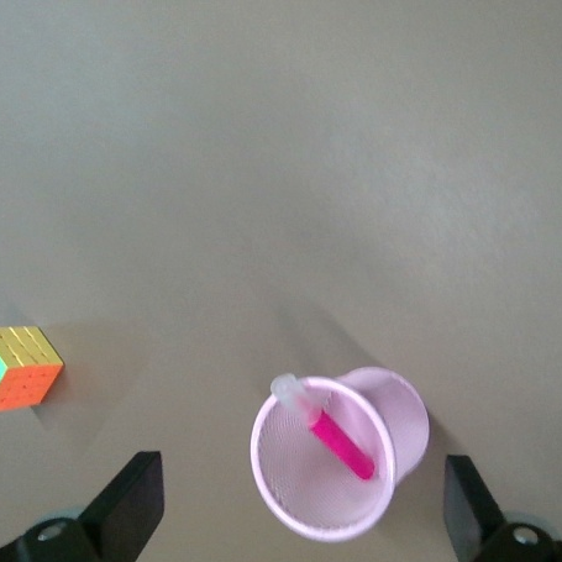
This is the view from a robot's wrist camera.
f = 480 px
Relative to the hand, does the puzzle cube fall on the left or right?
To reach the puzzle cube, the hand has to go left.
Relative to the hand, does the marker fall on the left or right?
To reach the marker, the hand has to go right.
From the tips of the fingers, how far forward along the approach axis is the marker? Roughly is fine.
In the gripper's forward direction, the gap from the tips to the marker measures 14cm.
